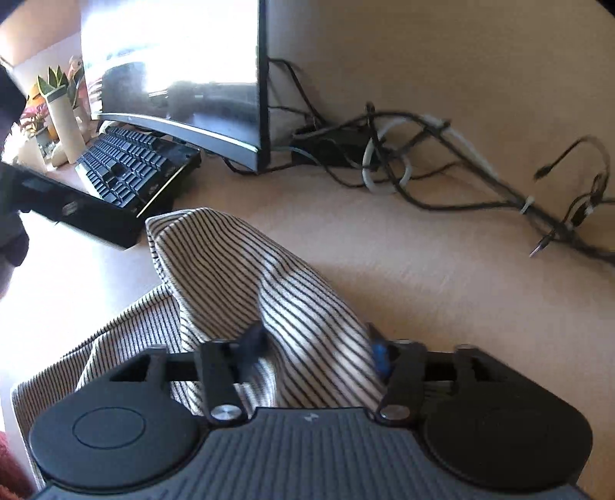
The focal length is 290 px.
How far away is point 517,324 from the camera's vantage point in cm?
17.8

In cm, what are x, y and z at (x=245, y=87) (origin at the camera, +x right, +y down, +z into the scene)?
(-4.0, -10.4, 14.7)

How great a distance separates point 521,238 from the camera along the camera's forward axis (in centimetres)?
23.4

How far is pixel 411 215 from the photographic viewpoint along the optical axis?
0.27m

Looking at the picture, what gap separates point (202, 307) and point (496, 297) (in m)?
0.21

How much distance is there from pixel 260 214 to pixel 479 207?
218 mm

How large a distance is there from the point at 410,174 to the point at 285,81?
259 mm

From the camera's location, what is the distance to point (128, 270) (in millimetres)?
240

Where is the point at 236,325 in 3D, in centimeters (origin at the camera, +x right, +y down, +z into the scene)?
(-3.9, 3.2, 14.1)

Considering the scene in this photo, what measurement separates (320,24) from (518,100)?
266 mm

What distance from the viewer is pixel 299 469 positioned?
4.1 centimetres

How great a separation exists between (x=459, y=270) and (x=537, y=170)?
14.3 centimetres

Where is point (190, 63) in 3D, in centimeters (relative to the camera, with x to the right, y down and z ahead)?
(-9.4, -15.3, 17.0)

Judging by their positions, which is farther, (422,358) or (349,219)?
(349,219)

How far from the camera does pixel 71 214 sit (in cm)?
15.6

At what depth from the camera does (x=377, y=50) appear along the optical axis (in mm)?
266

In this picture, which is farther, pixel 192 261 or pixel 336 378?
pixel 192 261

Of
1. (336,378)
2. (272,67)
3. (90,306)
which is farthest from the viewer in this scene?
(272,67)

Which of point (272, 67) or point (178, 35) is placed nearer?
point (178, 35)

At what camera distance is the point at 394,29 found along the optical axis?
0.764 ft

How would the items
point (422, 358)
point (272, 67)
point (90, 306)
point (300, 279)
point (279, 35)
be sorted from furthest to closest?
point (272, 67) > point (279, 35) > point (90, 306) > point (300, 279) > point (422, 358)

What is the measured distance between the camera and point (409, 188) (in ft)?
0.99

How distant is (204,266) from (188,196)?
0.20 meters
